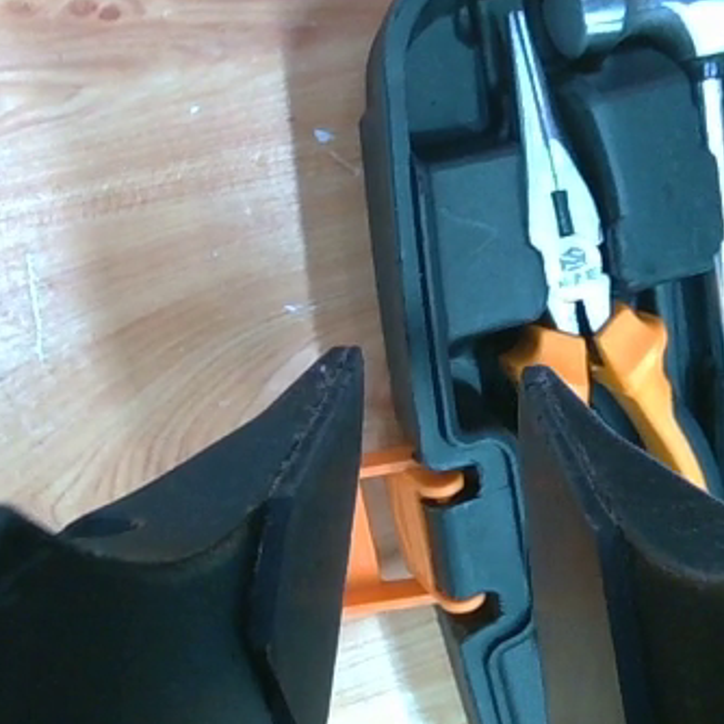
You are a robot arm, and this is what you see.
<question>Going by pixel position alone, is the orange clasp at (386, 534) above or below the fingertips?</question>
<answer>Below.</answer>
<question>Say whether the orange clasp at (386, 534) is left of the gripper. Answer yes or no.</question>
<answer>Yes.</answer>
